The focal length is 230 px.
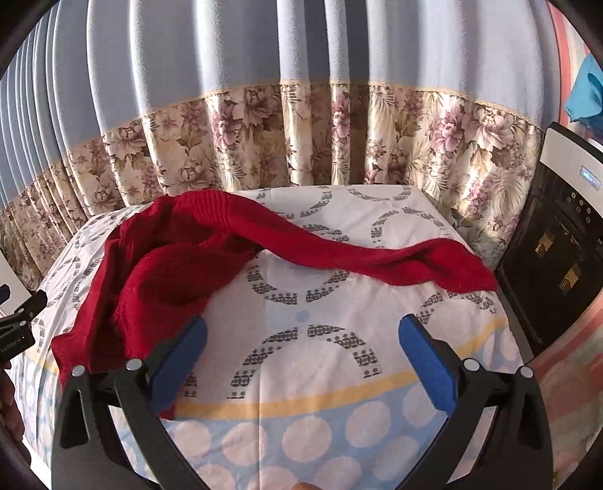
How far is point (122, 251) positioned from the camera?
11.98 inches

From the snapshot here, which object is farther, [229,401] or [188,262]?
[188,262]

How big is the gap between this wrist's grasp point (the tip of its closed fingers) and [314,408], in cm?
14.3

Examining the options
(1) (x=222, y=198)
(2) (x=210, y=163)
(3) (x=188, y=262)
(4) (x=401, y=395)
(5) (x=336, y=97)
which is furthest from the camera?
(2) (x=210, y=163)

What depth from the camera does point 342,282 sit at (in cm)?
32.0

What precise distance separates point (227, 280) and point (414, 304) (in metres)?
0.26

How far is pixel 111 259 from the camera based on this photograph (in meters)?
0.29

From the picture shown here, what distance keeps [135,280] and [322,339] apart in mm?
229

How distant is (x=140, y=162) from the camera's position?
2.117ft

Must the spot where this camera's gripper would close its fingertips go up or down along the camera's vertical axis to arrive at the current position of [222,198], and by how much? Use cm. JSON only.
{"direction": "up", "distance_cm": 12.3}

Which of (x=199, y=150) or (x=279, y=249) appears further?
(x=199, y=150)

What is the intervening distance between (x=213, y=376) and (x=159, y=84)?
2.291ft

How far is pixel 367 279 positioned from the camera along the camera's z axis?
318 millimetres

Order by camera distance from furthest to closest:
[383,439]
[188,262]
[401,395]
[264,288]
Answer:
1. [264,288]
2. [188,262]
3. [401,395]
4. [383,439]

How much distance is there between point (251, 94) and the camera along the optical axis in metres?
0.53

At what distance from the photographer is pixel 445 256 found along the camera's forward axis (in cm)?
29.5

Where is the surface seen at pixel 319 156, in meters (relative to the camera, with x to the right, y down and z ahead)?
(0.051, -0.262, 0.627)

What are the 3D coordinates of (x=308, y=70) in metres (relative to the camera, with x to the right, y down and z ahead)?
(0.017, -0.433, 0.444)

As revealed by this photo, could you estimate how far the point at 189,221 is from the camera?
1.255 ft

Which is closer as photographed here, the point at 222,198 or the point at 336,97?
the point at 222,198

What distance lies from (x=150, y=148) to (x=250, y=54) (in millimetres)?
392

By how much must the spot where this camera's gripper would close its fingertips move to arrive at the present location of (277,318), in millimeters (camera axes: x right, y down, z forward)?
(-32, 52, 151)

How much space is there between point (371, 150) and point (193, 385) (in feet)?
2.10

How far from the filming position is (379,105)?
47.9 cm

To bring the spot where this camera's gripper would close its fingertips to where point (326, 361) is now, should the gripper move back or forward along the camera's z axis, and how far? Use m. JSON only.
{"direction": "forward", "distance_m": 0.105}

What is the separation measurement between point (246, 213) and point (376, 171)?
0.42 m

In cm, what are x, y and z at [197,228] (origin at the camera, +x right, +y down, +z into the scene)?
(-18.4, -3.4, 37.7)
